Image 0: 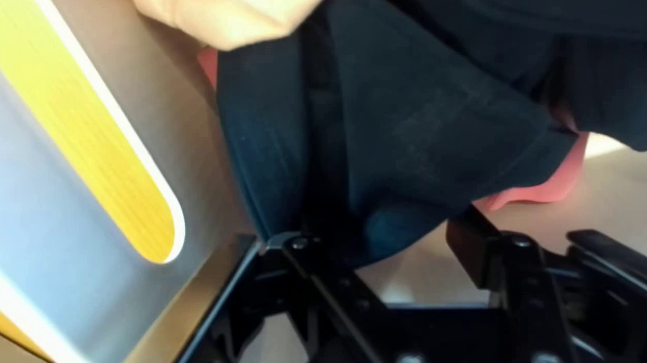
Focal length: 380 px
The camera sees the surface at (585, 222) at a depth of 18.2cm.
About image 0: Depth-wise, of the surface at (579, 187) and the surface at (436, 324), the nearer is the surface at (436, 324).
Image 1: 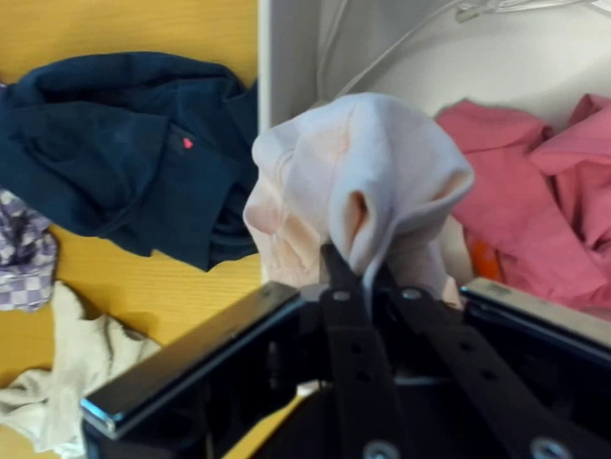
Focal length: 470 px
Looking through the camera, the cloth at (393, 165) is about 15.4cm away.
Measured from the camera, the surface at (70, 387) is 53.3cm away.
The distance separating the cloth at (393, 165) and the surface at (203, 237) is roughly 25.0cm.
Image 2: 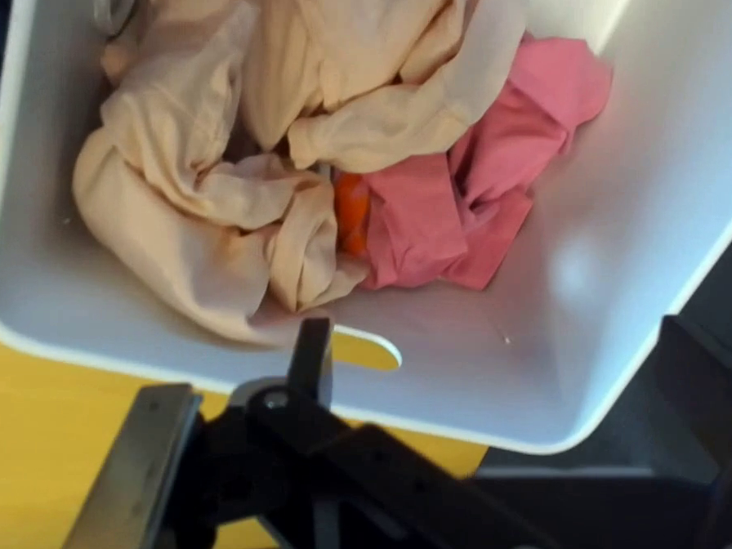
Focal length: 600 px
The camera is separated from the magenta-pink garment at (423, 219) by 34.0cm.
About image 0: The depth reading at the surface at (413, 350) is 7.3cm.
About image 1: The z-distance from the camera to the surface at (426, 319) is 11.5cm.
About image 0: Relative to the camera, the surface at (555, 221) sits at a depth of 18.7cm.
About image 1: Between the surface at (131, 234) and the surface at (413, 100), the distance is 26.5cm.
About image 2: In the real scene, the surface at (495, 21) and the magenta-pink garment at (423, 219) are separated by 10.9cm, point to point.
